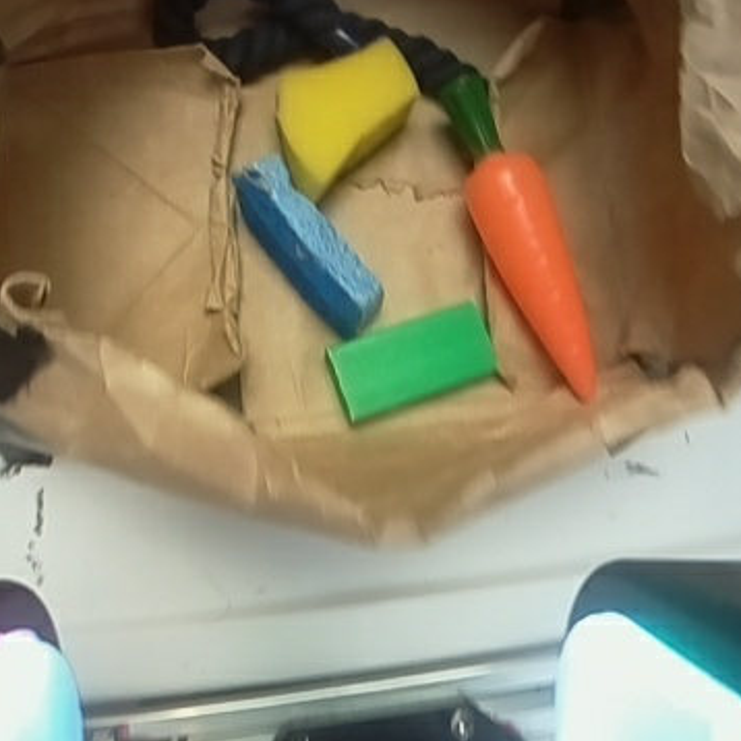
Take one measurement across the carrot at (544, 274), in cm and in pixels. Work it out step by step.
Physical size ≈ 2.5 cm
Edge pixels: (507, 289), (573, 263)
Apparent size = √((573 - 507)² + (289 - 263)²) = 71 px
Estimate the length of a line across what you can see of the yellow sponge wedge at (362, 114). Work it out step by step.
Physical size ≈ 5.4 cm
Edge pixels: (282, 142), (417, 96)
Apparent size = √((417 - 282)² + (142 - 96)²) = 143 px
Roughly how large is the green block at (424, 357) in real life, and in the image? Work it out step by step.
Physical size ≈ 6.0 cm
Edge pixels: (338, 386), (488, 337)
Apparent size = √((488 - 338)² + (386 - 337)²) = 158 px
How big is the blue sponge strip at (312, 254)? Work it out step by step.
Physical size ≈ 7.1 cm
Edge pixels: (245, 170), (368, 324)
Apparent size = √((368 - 245)² + (324 - 170)²) = 197 px
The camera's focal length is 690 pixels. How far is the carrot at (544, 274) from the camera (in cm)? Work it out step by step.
Distance = focal length × physical size / apparent size = 690 × 2.5 / 71 = 24.3 cm
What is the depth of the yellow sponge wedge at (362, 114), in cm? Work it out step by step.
Distance = focal length × physical size / apparent size = 690 × 5.4 / 143 = 26.1 cm
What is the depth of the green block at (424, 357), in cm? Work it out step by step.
Distance = focal length × physical size / apparent size = 690 × 6.0 / 158 = 26.2 cm
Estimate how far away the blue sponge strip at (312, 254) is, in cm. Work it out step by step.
Distance = focal length × physical size / apparent size = 690 × 7.1 / 197 = 24.9 cm
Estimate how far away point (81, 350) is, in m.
0.144
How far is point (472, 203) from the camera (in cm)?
25.3
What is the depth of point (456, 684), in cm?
25.9
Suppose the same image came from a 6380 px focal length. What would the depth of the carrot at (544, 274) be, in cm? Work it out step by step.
Distance = focal length × physical size / apparent size = 6380 × 2.5 / 71 = 224.6 cm
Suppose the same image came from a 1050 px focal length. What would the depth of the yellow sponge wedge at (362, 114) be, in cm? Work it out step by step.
Distance = focal length × physical size / apparent size = 1050 × 5.4 / 143 = 39.7 cm
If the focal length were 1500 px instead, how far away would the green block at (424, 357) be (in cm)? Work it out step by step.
Distance = focal length × physical size / apparent size = 1500 × 6.0 / 158 = 57.0 cm
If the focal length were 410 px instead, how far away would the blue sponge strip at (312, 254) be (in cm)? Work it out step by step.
Distance = focal length × physical size / apparent size = 410 × 7.1 / 197 = 14.8 cm
